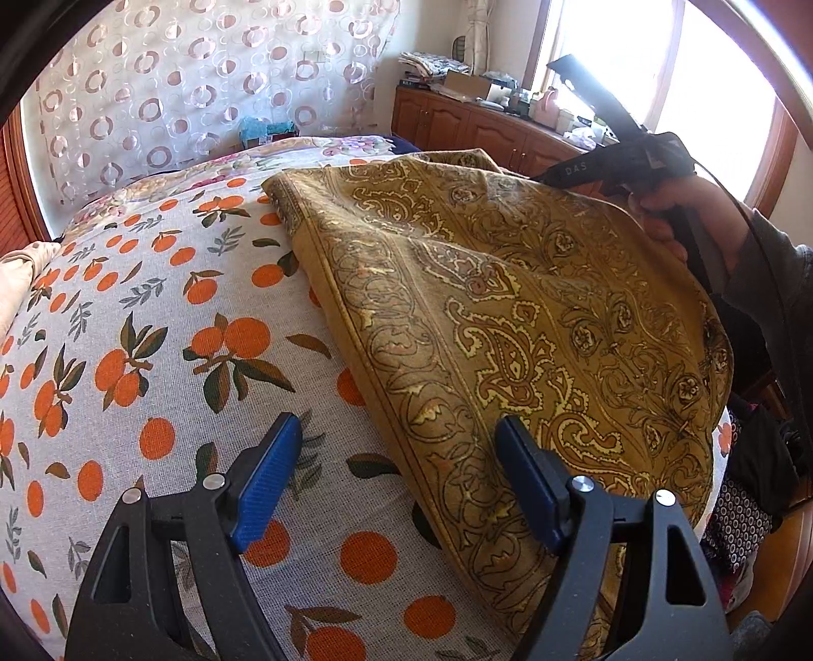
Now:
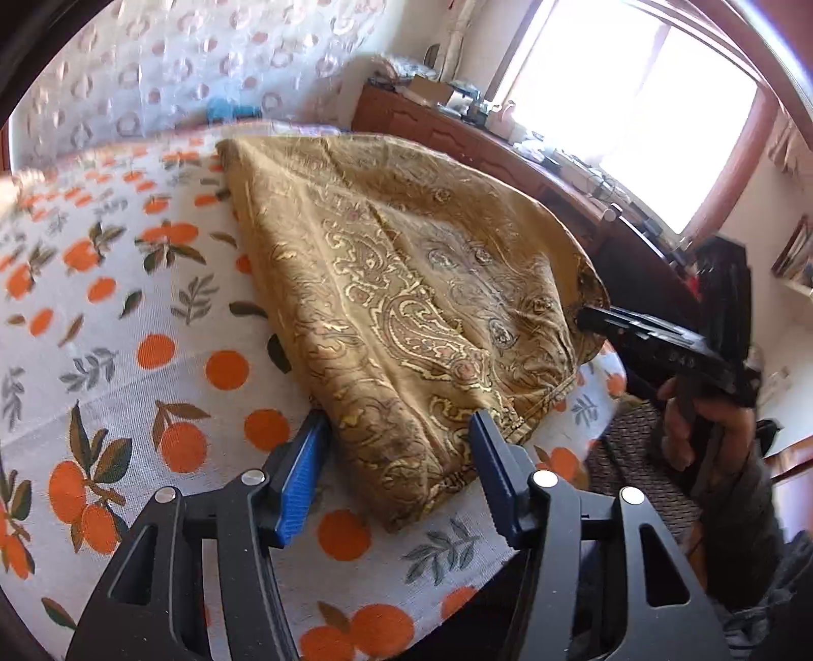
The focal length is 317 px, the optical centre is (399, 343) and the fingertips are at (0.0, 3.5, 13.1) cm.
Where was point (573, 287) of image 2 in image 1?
[700, 343]
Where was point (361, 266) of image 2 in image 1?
[506, 377]
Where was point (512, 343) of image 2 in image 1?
[662, 446]
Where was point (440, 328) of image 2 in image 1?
[600, 450]
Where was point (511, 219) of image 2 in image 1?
[635, 266]
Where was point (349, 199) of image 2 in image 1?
[467, 257]
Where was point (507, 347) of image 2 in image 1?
[658, 452]
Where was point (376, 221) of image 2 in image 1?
[507, 291]
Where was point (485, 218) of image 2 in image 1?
[612, 270]
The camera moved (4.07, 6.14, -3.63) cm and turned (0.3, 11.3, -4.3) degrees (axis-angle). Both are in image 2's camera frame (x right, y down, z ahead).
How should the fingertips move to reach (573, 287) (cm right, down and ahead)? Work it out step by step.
Match in image 1: (700, 343)
Lens distortion: too large to triangulate
Depth by eye ≈ 22.2 cm
Right of the camera ≈ 13.8 cm
Down from the camera ≈ -4.5 cm
Offset = (right, down, depth) − fingertips = (13.8, -4.5, 22.2) − (0.0, 3.5, 13.1) = (13.8, -8.0, 9.1) cm
If I closed now, would that point be between the fingertips? no
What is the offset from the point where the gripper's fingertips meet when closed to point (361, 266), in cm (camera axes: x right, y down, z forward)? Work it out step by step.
Match in image 1: (506, 377)
Lens distortion: small
Corrected for the turn = (506, 377) rotated by (-0.3, -11.3, 4.3) degrees = (437, 382)
Parallax in y = 382 − 266 = 116 px
Pixels from centre = 382 − 343 = 39 px
Depth = (focal length × move down − pixels from centre × move ahead) ÷ parallax = (317 × 6.14 − 39 × (-3.63)) ÷ 116 = (1946.38 − (-141.57)) ÷ 116 = 2087.95 ÷ 116 = 18.0 cm
Right of the camera ≈ -2.3 cm
Down from the camera ≈ -4.5 cm
Offset = (right, down, depth) − fingertips = (-2.3, -4.5, 18.0) − (0.0, 3.5, 13.1) = (-2.3, -8.0, 4.9) cm
If I closed now, would that point be between the fingertips? no
